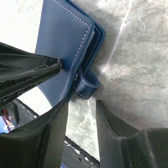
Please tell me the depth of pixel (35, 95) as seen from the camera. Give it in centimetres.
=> 26.5 centimetres
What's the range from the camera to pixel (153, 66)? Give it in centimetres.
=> 10.3 centimetres
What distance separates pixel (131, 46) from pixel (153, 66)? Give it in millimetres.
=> 21 millimetres
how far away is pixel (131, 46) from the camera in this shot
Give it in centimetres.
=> 11.0 centimetres
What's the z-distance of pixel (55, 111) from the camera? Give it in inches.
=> 4.2 inches
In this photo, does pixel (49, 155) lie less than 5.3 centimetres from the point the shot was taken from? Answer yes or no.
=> No
